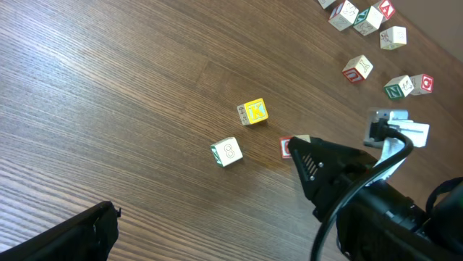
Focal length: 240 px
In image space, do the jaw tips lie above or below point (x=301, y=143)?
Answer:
Below
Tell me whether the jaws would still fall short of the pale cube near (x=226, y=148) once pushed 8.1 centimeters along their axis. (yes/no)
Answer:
Yes
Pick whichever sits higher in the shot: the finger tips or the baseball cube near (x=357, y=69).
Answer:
The baseball cube near (x=357, y=69)
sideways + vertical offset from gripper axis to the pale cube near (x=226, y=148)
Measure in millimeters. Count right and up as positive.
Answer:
(-7, -83)
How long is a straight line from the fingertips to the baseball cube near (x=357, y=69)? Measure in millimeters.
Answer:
377
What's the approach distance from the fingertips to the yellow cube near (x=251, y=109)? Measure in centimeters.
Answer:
23.0
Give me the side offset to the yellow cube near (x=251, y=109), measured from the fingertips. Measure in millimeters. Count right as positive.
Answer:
27
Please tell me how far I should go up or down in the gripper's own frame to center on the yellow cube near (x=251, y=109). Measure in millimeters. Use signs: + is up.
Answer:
-43
